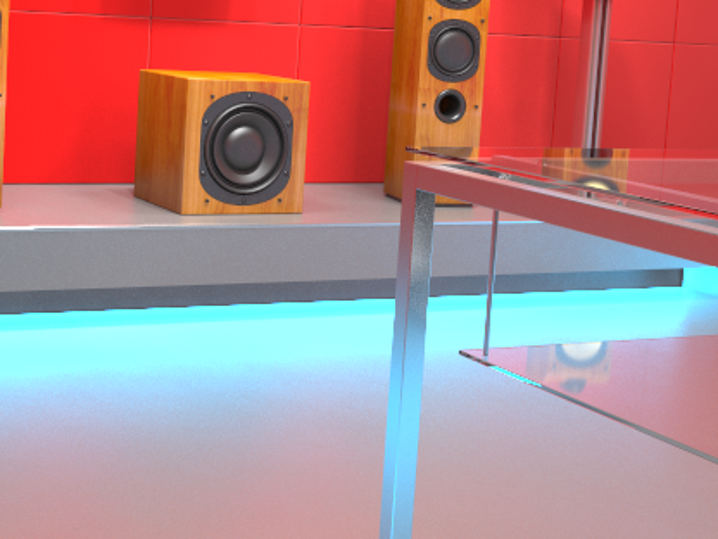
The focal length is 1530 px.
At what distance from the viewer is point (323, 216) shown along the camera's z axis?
163 inches

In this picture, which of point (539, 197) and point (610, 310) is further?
point (610, 310)

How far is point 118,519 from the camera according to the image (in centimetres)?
243

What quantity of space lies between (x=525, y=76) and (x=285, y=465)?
2719 mm

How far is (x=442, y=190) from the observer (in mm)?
1477

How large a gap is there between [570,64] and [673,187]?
13.3 ft

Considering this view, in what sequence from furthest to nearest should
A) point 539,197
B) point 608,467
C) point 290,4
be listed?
point 290,4, point 608,467, point 539,197

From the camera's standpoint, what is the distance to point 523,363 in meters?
1.56

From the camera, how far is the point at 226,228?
3.87 meters

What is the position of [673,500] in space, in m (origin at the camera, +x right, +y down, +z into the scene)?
(0.55, 0.40, 2.74)

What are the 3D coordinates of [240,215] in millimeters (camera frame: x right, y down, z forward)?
(-316, -145, 4075)

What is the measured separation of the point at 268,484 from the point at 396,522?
1.10 metres

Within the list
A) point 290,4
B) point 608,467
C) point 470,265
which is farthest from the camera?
point 290,4

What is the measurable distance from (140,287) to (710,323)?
62.5 inches

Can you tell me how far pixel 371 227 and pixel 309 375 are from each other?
2.48ft

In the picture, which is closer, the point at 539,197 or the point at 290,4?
the point at 539,197

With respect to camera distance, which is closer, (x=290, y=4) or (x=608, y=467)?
(x=608, y=467)

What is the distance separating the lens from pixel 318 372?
347 cm

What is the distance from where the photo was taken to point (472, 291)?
452 cm

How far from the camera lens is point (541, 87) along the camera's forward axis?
5239 millimetres

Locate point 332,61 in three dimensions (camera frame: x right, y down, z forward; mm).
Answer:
(-85, -659, 4825)

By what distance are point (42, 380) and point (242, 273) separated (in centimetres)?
82

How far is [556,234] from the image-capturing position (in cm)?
439
